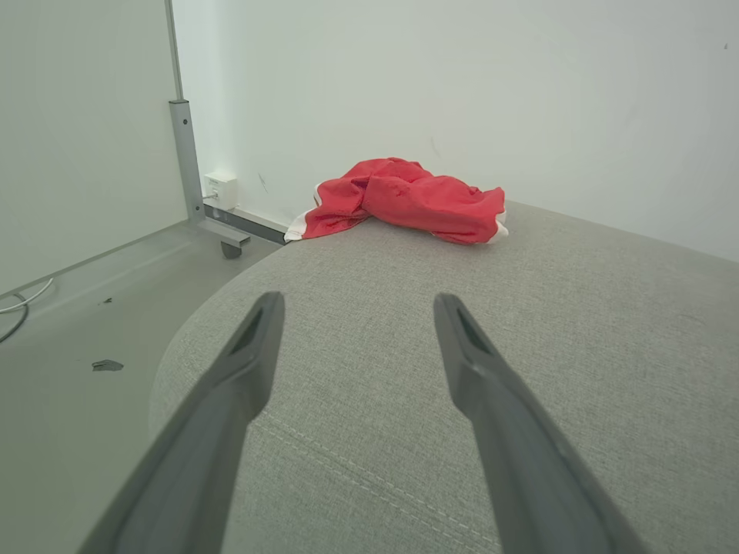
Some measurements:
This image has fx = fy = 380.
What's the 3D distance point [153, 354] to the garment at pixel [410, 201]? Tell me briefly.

The distance is about 60.8 cm.

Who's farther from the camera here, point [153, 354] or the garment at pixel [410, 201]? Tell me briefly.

Point [153, 354], I'd say.

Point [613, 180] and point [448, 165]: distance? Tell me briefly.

Close to 28.8 cm.

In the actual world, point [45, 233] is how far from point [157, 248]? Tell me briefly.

Around 35.4 cm.

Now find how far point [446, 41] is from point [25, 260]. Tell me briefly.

My estimate is 91.9 cm.

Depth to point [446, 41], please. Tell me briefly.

I'd say 67.8 cm.

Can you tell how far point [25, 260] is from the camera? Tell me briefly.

It's 69.6 cm away.

